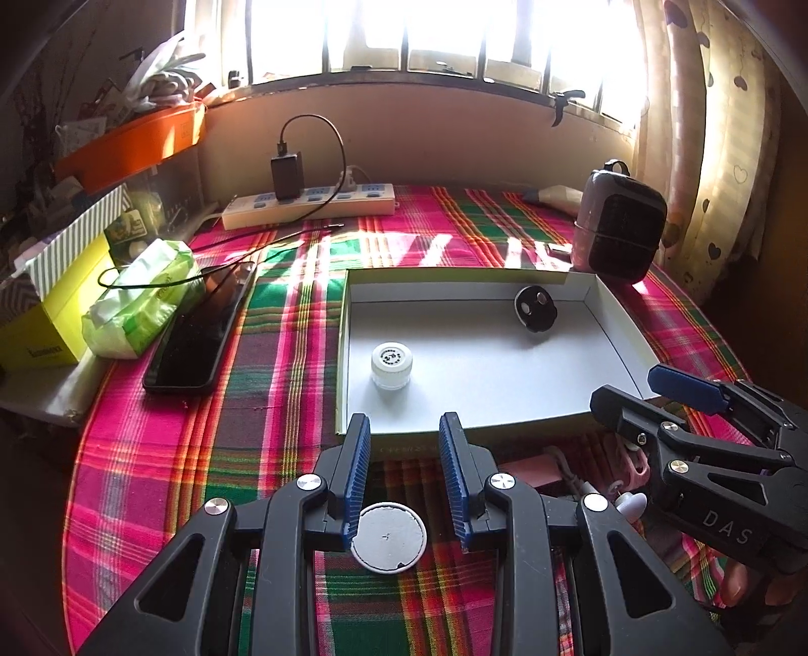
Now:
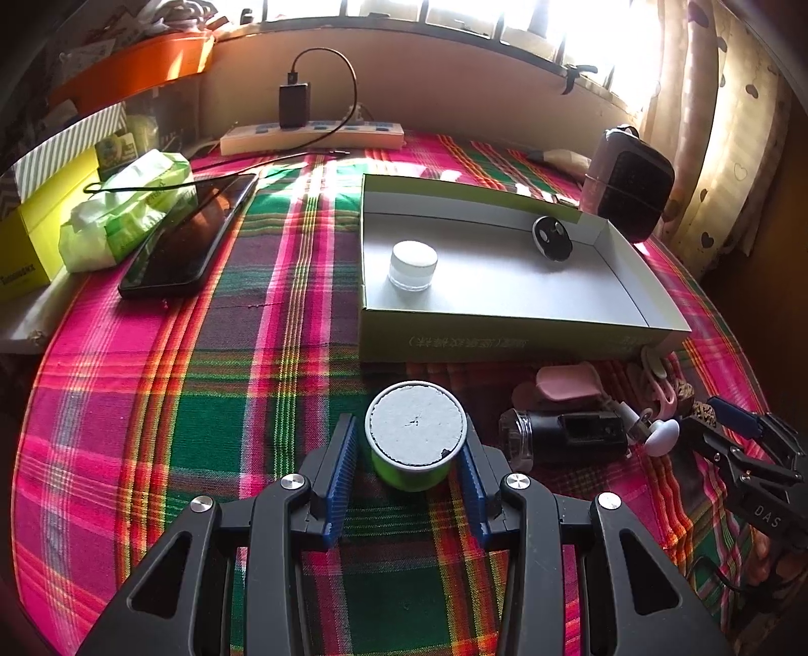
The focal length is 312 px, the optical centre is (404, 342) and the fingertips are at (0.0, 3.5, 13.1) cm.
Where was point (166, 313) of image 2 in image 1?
[187, 412]
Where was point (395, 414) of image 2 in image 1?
[370, 530]
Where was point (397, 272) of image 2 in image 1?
[377, 376]
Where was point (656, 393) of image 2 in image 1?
[627, 466]
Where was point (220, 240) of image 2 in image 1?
[227, 339]
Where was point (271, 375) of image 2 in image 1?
[276, 472]
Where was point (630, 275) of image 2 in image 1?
[618, 332]
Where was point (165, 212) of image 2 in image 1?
[176, 304]
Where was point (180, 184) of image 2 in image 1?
[185, 279]
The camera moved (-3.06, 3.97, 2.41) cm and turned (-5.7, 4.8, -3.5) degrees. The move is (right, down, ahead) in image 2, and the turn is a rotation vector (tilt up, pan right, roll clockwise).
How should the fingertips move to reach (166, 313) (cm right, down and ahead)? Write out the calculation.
Same point in image 1: (187, 412)
Lens distortion: too large to triangulate
Depth: about 14.8 cm
Right of the camera: about -14.4 cm
Down from the camera: about -1.8 cm
Offset = (right, down, depth) - fingertips = (-14.4, -1.8, 14.8) - (0.0, 3.5, 13.1) = (-14.4, -5.3, 1.7) cm
Between the fingers? no
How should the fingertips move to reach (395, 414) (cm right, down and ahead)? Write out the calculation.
Same point in image 1: (370, 530)
Lens distortion: too large to triangulate
Depth: about 10.3 cm
Right of the camera = (x - centre x) * depth / focal length = (395 - 404) * 10.3 / 312 = -0.3 cm
Down from the camera = (y - centre y) * depth / focal length = (414 - 342) * 10.3 / 312 = 2.4 cm
Offset = (right, down, depth) - fingertips = (-0.3, 2.4, 10.3) - (0.0, 3.5, 13.1) = (-0.3, -1.1, -2.8) cm
Between the fingers? maybe
